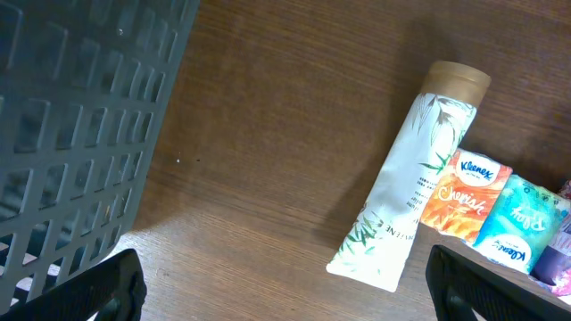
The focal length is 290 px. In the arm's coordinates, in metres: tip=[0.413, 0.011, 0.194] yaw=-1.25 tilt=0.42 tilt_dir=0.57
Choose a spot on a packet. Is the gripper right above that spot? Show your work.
Packet: at (475, 177)
Where the gripper would land: (307, 184)
Offset right in the picture ≈ 0.149 m
Offset up in the picture ≈ 0.013 m
Picture right, in the arm's axes = (cos(yaw), sin(yaw)) = (cos(-1.25), sin(-1.25)) = (0.315, -0.949)
Picture up, in the arm's axes = (-sin(yaw), cos(yaw)) = (0.949, 0.315)
Move = offset right · picture right + offset up · picture up = 0.149 · (0.315, -0.949) + 0.013 · (0.949, 0.315) = (0.059, -0.137) m
Target = tip + move = (0.413, 0.011) + (0.059, -0.137) = (0.472, -0.126) m
Length of the move = √(0.059² + (-0.137)²) = 0.149 m
Lined up (within 0.02 m)? 0.149 ≥ 0.02, so no
